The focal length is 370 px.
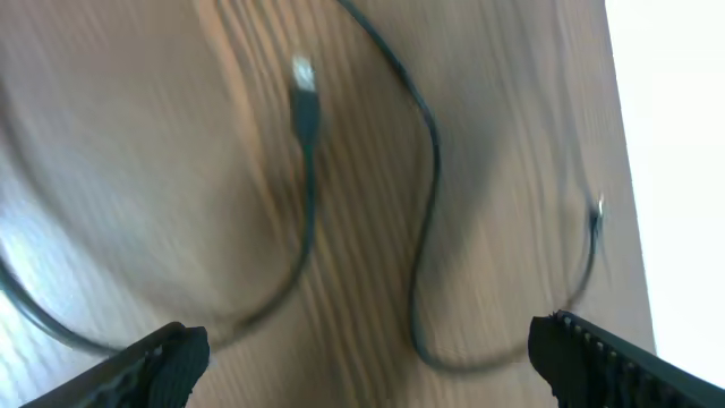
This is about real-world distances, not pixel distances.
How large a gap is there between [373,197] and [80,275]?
14.9 cm

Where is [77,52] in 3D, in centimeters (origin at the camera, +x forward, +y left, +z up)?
(15.2, 12.0, 6.4)

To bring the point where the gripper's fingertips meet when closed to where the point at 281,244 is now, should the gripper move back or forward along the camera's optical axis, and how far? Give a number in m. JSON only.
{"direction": "forward", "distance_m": 0.105}

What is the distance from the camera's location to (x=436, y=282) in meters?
0.26

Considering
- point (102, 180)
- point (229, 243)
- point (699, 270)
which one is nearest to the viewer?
point (102, 180)

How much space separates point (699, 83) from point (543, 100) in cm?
13.3

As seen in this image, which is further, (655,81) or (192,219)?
(655,81)

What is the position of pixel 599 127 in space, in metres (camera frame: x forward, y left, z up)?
(0.332, -0.213, 0.071)

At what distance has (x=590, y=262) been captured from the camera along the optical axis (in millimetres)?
343

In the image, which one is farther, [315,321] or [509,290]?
[509,290]

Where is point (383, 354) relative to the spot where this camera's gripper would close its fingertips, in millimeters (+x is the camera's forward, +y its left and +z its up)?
(143, -13, -63)

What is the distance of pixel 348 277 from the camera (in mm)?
222

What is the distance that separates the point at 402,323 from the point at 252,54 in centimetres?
18.5

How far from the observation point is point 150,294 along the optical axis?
17.2cm

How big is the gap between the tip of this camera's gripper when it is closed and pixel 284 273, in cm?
11.6

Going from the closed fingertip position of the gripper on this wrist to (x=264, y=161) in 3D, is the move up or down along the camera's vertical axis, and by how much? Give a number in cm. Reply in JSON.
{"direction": "up", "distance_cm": 5.7}

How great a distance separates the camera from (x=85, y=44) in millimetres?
153

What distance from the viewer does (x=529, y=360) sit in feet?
0.30

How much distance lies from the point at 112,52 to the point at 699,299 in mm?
504

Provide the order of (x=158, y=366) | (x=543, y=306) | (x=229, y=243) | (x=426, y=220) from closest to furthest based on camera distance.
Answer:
(x=158, y=366) → (x=229, y=243) → (x=426, y=220) → (x=543, y=306)

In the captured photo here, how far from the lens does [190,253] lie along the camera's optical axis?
179mm

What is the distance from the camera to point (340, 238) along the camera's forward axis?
0.22m

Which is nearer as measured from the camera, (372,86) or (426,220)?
(372,86)

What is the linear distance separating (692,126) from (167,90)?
399mm

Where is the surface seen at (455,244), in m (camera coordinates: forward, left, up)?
(0.261, -0.064, -0.027)

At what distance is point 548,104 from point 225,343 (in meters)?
0.29

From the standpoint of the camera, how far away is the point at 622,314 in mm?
379
